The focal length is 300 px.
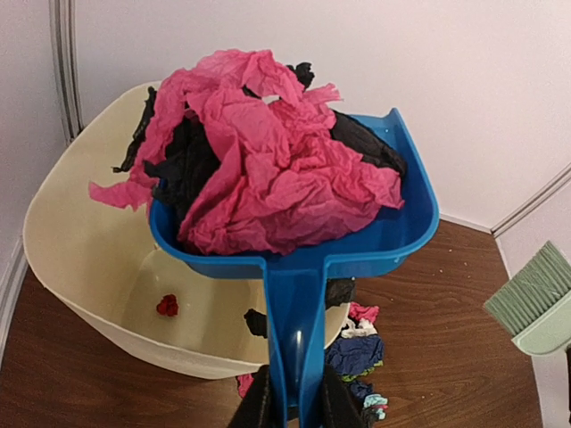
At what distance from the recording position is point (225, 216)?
0.105 metres

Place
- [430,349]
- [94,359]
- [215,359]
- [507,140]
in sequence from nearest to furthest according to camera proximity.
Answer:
[215,359], [94,359], [430,349], [507,140]

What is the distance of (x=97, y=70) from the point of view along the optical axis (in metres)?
0.401

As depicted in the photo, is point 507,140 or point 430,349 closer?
point 430,349

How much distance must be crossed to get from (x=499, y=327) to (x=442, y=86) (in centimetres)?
57.8

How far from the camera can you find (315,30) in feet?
1.274

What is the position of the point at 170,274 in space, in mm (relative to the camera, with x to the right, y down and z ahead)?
(-175, 73, 401)

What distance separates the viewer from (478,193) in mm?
695

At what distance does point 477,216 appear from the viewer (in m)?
0.779

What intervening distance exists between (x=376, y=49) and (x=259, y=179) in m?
0.427

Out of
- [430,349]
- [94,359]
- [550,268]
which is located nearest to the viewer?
[550,268]

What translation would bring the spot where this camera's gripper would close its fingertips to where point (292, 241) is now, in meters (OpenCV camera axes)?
(-0.001, -0.046, 0.023)

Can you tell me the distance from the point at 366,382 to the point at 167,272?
1.130 ft

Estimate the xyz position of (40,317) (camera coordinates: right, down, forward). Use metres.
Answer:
(-0.338, 0.127, 0.289)

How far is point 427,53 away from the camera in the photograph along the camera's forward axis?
1.349ft

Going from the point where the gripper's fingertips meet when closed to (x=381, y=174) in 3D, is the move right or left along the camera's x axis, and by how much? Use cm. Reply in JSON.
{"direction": "right", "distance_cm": 3.8}

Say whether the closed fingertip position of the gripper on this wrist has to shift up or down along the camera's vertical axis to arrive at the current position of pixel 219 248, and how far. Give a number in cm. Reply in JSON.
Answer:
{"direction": "up", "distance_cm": 4.4}

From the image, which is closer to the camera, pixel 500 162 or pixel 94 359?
pixel 94 359

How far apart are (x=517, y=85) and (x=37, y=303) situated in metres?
0.891

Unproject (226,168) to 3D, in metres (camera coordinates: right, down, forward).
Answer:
(-0.024, -0.020, 0.105)

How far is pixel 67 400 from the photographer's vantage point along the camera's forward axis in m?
0.252

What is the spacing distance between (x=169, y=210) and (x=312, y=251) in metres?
0.061

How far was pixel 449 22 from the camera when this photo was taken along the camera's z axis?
0.361 meters

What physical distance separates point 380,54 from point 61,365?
644mm

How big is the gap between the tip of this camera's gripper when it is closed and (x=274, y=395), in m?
0.023

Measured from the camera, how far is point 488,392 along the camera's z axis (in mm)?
476

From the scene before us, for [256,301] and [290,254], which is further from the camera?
[256,301]
